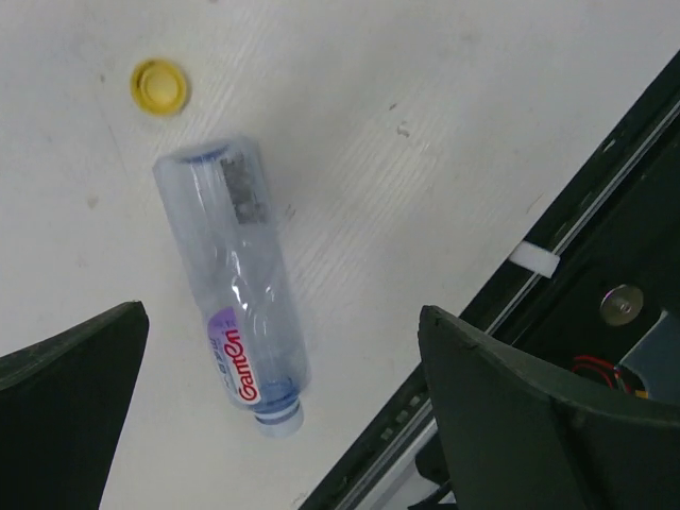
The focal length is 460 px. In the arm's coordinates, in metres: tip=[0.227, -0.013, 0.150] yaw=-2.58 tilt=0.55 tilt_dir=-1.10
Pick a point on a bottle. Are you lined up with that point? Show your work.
Bottle: pixel (210, 181)
Where the gripper would land: (278, 209)
Gap right in the picture ≈ -0.041 m
Gap up in the picture ≈ 0.018 m
Picture right, in the arm's axes = (cos(yaw), sin(yaw)) = (cos(-2.58), sin(-2.58)) = (-0.846, -0.533)
Picture up, in the arm's axes = (-sin(yaw), cos(yaw)) = (0.533, -0.846)
Move = gap right × picture right + gap up × picture up = -0.041 × (-0.846, -0.533) + 0.018 × (0.533, -0.846) = (0.044, 0.007) m
Target = tip + move = (0.227, -0.013) + (0.044, 0.007) = (0.271, -0.006) m
Length of the move = √(0.044² + 0.007²) = 0.045 m
Lined up (within 0.02 m)? 0.045 ≥ 0.02, so no
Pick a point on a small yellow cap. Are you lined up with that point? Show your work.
Small yellow cap: pixel (159, 89)
Where the gripper would land: (278, 209)
Gap right in the picture ≈ -0.067 m
Gap up in the picture ≈ 0.070 m
Picture right, in the arm's axes = (cos(yaw), sin(yaw)) = (cos(-2.58), sin(-2.58)) = (-0.846, -0.533)
Picture up, in the arm's axes = (-sin(yaw), cos(yaw)) = (0.533, -0.846)
Move = gap right × picture right + gap up × picture up = -0.067 × (-0.846, -0.533) + 0.070 × (0.533, -0.846) = (0.094, -0.024) m
Target = tip + move = (0.227, -0.013) + (0.094, -0.024) = (0.321, -0.037) m
Length of the move = √(0.094² + (-0.024)²) = 0.097 m
Lined up (within 0.02 m)? 0.097 ≥ 0.02, so no
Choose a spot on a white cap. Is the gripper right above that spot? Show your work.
White cap: pixel (278, 424)
Where the gripper would land: (278, 209)
Gap right in the picture ≈ -0.001 m
Gap up in the picture ≈ -0.145 m
Picture right, in the arm's axes = (cos(yaw), sin(yaw)) = (cos(-2.58), sin(-2.58)) = (-0.846, -0.533)
Picture up, in the arm's axes = (-sin(yaw), cos(yaw)) = (0.533, -0.846)
Move = gap right × picture right + gap up × picture up = -0.001 × (-0.846, -0.533) + (-0.145) × (0.533, -0.846) = (-0.076, 0.123) m
Target = tip + move = (0.227, -0.013) + (-0.076, 0.123) = (0.151, 0.110) m
Length of the move = √((-0.076)² + 0.123²) = 0.145 m
Lined up (within 0.02 m)? 0.145 ≥ 0.02, so no
